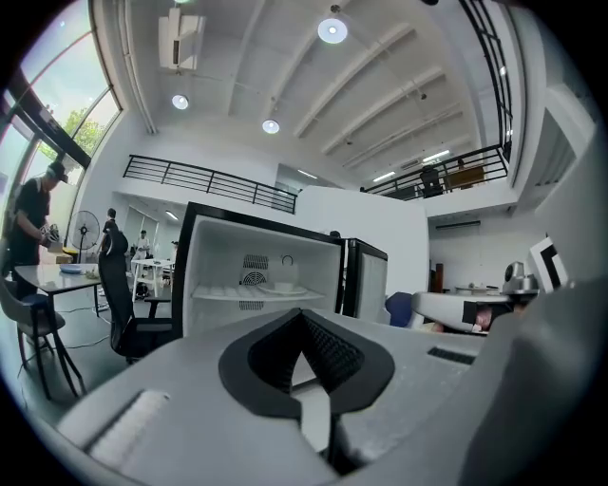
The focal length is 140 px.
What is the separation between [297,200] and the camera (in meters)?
4.91

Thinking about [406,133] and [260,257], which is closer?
[260,257]

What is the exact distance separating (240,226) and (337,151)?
642.7 centimetres

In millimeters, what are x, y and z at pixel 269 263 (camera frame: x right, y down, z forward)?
(-119, 85, 495)

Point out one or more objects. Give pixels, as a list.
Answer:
- pale dish [275,288]

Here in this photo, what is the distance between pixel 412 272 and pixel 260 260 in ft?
6.72

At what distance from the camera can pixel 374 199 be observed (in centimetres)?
236.5

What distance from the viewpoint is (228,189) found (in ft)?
12.68

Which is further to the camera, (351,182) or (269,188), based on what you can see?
(351,182)

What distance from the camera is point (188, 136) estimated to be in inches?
123.80

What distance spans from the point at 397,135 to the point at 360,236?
4472 mm

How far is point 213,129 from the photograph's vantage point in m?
3.51

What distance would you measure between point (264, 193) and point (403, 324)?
4.70 meters

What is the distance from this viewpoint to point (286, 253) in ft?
1.74

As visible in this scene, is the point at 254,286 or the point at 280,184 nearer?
the point at 254,286

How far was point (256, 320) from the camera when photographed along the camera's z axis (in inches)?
3.27

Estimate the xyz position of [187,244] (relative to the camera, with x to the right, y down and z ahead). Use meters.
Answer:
(-0.203, 0.009, 0.212)

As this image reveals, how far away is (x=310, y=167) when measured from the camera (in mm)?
5243
